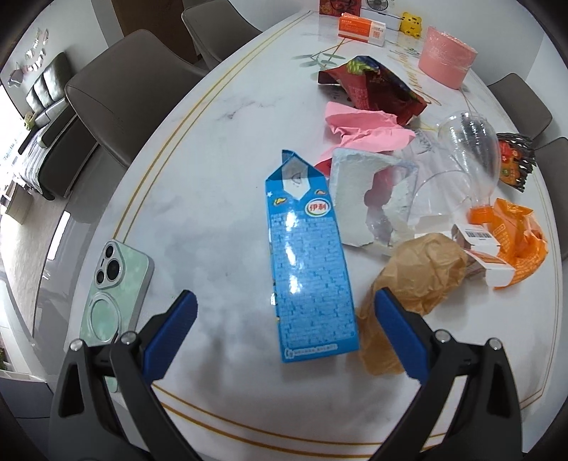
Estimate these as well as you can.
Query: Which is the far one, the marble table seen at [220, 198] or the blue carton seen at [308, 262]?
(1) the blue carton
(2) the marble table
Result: 2
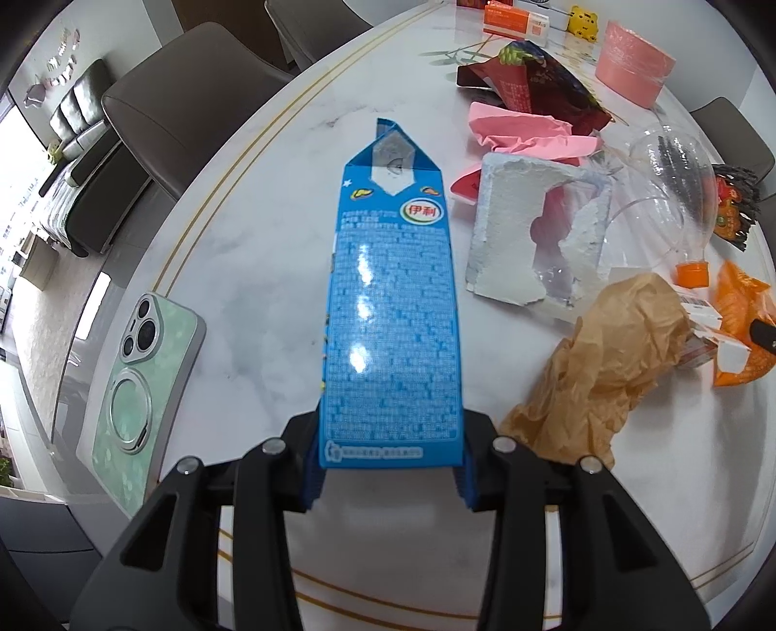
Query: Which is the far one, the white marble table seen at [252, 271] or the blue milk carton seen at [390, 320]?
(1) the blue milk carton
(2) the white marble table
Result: 2
